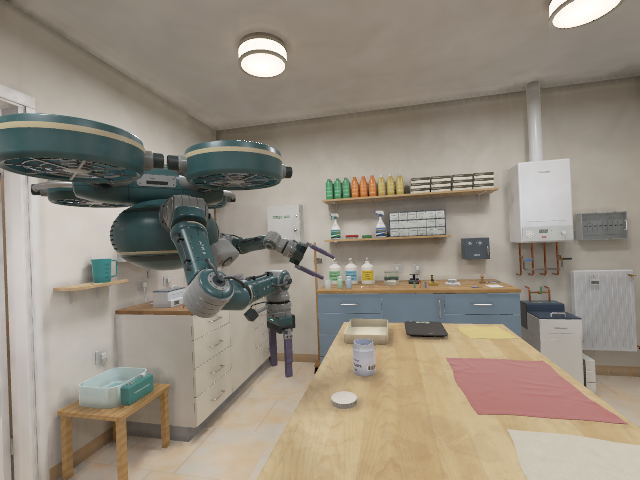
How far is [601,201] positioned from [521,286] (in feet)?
3.333

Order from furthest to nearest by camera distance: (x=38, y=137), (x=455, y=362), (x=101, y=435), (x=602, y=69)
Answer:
(x=602, y=69), (x=101, y=435), (x=455, y=362), (x=38, y=137)

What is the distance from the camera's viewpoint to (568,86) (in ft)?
9.482

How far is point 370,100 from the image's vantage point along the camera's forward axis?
3040 millimetres

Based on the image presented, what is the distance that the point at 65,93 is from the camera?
1.956 m

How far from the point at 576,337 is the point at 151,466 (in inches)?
124.66

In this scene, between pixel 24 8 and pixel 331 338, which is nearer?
pixel 24 8

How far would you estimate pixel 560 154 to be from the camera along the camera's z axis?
9.533 feet

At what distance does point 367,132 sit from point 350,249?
1234 millimetres

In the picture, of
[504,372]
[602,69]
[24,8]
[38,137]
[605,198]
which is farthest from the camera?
[605,198]

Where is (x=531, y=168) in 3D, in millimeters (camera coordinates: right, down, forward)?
(1816, -614, 2708)

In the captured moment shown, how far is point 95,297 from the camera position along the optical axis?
2095mm

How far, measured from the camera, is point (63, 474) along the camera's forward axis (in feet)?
5.940

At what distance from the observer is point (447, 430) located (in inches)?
27.12

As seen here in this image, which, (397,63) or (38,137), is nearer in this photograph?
(38,137)

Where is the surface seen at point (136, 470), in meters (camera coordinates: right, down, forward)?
(-1.083, 1.361, 1.862)

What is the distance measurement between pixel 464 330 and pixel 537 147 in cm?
223.1

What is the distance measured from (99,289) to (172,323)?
1.772 feet

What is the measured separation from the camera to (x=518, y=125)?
2.981 meters

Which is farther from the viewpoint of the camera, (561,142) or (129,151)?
(561,142)

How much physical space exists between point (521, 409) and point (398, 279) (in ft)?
7.109

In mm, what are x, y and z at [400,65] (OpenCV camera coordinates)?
(625, -1354, 2448)

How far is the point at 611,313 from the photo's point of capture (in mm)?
2738
